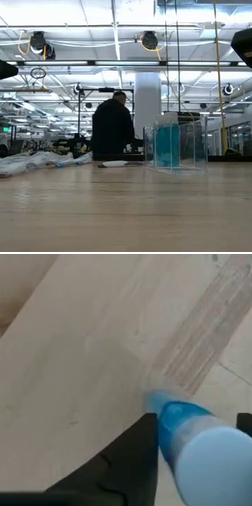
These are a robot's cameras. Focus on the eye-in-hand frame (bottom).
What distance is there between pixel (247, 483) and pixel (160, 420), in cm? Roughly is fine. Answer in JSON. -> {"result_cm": 4}
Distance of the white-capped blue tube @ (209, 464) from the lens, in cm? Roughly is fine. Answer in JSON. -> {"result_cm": 7}
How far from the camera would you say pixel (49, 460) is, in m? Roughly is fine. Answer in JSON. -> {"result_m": 0.17}
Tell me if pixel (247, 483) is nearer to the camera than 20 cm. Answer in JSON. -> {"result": true}
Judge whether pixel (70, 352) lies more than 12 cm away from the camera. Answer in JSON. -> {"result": true}
